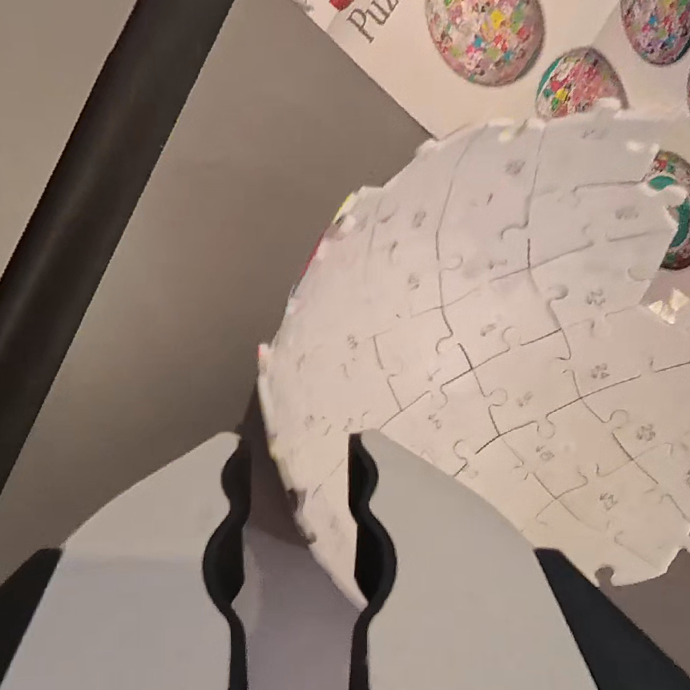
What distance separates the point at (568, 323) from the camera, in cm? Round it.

20 cm

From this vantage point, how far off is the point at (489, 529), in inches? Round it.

4 in

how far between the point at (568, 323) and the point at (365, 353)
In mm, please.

63 mm

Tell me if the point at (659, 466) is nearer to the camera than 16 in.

yep

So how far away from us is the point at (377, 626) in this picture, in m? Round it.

0.08 m

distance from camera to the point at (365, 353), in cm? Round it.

18 cm

